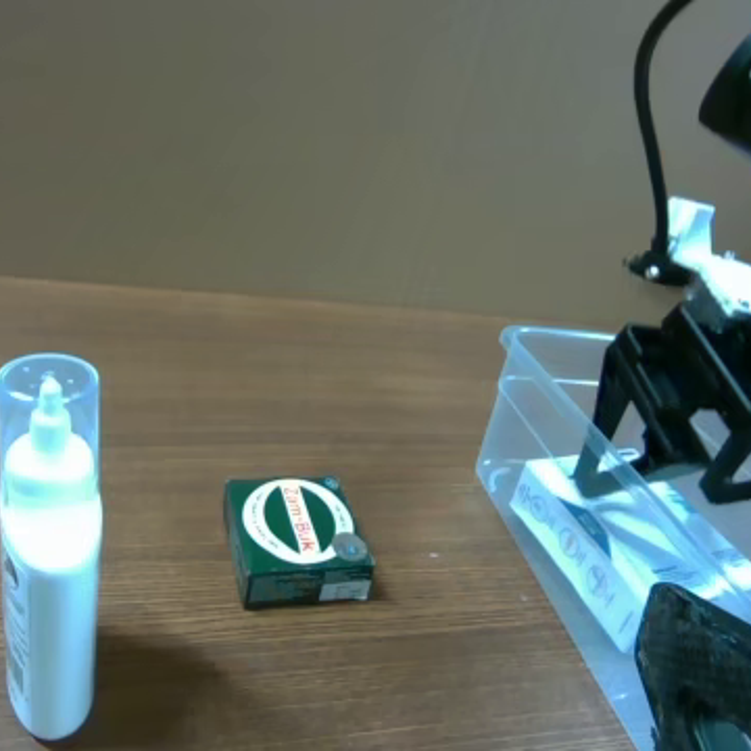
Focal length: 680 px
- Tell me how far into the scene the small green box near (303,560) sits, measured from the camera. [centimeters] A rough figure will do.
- ~31 cm
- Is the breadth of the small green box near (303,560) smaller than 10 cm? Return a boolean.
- True
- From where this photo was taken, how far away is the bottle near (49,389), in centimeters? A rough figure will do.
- ~20 cm
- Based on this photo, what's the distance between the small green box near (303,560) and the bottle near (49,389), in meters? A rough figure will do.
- ~0.16 m
